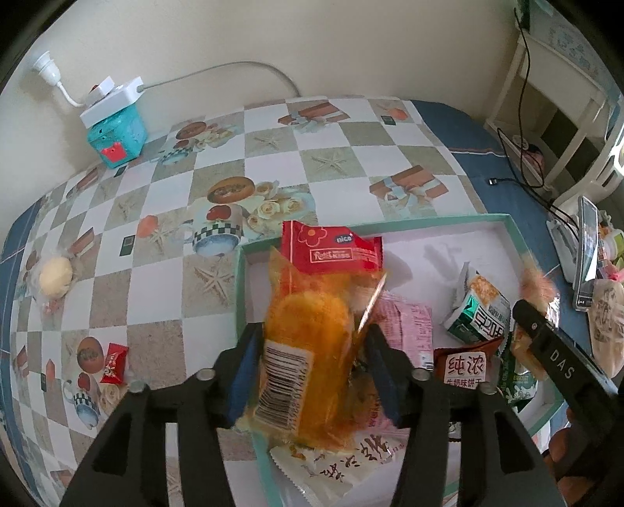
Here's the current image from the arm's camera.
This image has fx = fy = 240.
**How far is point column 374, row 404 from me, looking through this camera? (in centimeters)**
11.6 cm

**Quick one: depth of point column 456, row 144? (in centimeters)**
29.9 cm

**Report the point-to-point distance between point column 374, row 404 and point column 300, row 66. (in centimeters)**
44.1 cm

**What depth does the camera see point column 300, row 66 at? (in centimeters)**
28.6 cm

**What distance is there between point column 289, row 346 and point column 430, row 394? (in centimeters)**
6.3 cm

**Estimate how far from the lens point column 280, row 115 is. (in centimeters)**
30.5 cm

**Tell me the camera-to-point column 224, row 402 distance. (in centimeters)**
6.4 cm

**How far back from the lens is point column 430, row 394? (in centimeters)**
6.2 cm

